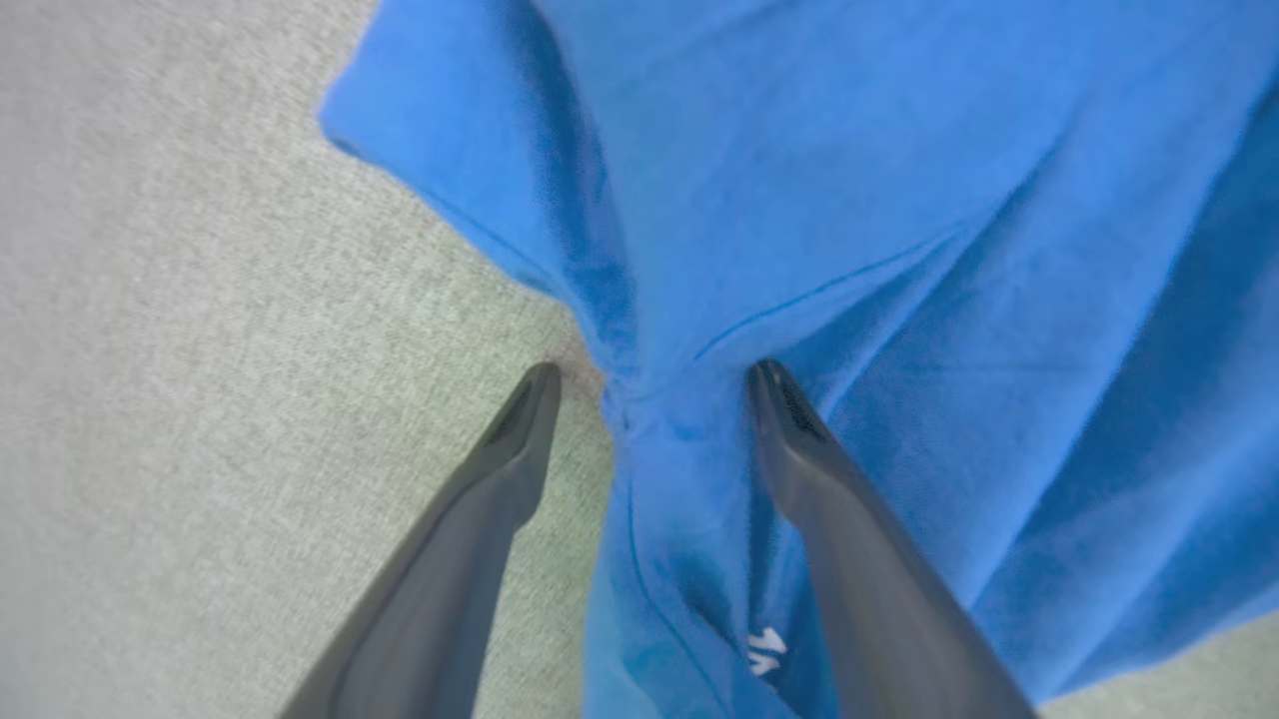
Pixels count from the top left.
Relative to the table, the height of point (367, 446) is 0 inches.
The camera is 4 inches above the table.
